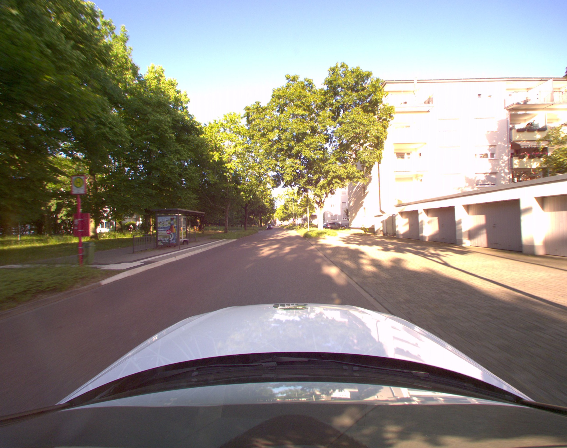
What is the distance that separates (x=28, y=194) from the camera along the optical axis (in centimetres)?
834

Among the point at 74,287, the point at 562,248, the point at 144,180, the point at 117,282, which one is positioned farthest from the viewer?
the point at 144,180

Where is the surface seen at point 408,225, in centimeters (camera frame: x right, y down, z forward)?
(851, 21, 1486)

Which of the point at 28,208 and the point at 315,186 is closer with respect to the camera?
the point at 28,208

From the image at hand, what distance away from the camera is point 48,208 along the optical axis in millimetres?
10210

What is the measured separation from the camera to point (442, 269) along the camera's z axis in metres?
5.91

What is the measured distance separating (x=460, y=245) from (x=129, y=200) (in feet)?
67.8

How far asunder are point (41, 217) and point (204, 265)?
29.7 feet

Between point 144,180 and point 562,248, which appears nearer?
point 562,248

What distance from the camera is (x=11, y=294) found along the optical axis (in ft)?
13.8

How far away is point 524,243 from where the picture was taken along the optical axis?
24.2 feet

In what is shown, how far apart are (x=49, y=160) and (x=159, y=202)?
34.1 feet

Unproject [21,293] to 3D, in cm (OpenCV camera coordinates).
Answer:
(-551, 146, 440)

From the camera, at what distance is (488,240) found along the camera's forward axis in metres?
9.02

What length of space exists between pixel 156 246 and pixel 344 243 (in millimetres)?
12406

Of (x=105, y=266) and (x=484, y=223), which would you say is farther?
(x=484, y=223)

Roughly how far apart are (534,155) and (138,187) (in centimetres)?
3634

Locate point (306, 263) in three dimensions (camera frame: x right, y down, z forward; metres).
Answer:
(0.69, 1.50, 7.86)

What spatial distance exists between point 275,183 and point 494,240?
71.0 ft

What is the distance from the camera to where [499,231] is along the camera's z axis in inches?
336

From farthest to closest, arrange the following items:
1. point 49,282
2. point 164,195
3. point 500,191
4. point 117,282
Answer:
point 164,195, point 500,191, point 117,282, point 49,282

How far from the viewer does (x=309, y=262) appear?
8158mm

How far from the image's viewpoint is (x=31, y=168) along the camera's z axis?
330 inches
